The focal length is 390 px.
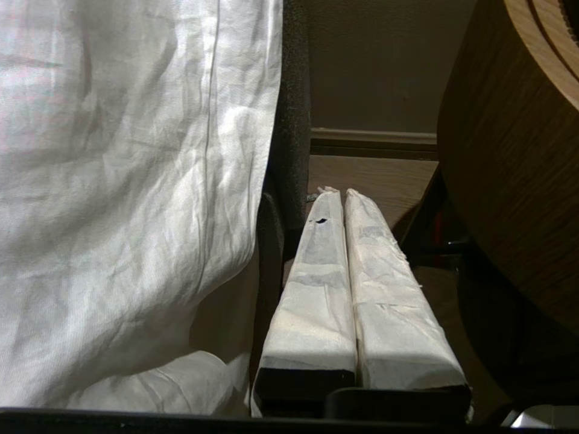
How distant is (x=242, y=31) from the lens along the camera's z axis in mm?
206

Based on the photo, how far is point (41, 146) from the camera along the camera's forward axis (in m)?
0.140

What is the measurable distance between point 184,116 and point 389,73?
57.3 cm

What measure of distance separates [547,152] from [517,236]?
0.075 meters

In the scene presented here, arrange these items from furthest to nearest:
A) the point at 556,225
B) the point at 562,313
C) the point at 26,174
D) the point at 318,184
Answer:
the point at 318,184
the point at 562,313
the point at 556,225
the point at 26,174

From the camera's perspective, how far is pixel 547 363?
1.662 ft

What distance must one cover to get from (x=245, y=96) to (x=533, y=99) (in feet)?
0.512

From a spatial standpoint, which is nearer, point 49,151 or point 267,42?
point 49,151

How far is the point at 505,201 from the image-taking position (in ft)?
0.854

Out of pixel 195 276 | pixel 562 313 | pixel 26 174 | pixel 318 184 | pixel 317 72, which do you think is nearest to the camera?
pixel 26 174

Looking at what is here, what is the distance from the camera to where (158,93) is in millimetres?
187

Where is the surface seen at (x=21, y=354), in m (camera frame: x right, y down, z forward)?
(-0.085, 0.044, 0.127)

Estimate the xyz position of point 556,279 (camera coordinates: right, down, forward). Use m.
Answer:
(0.178, 0.042, 0.252)

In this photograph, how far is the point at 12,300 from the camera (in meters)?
0.129

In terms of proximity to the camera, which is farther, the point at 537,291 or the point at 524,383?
the point at 524,383

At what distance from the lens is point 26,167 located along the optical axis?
0.136 m

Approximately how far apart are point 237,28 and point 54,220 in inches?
5.14

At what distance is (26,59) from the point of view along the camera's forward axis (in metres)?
0.139

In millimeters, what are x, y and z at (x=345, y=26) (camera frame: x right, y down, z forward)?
(87, -294, 605)

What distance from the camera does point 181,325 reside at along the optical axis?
213 millimetres

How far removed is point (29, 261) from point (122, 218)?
0.129 feet

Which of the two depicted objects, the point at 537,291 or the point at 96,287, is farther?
the point at 537,291

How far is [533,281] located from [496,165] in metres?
0.090
